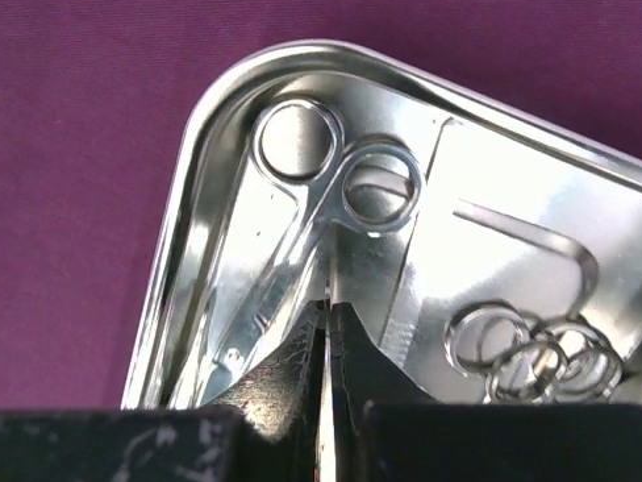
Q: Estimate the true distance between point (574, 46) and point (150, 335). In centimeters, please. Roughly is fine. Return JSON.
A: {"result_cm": 13}
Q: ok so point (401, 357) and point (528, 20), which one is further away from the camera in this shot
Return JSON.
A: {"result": "point (401, 357)"}
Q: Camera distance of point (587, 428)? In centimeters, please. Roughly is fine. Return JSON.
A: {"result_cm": 3}
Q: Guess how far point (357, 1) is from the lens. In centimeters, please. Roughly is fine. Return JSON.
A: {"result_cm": 13}
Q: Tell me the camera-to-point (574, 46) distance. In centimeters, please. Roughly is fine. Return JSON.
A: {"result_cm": 13}
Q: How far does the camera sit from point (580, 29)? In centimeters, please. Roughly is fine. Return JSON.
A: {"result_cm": 13}
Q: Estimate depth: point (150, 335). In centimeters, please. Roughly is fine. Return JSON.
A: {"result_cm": 13}
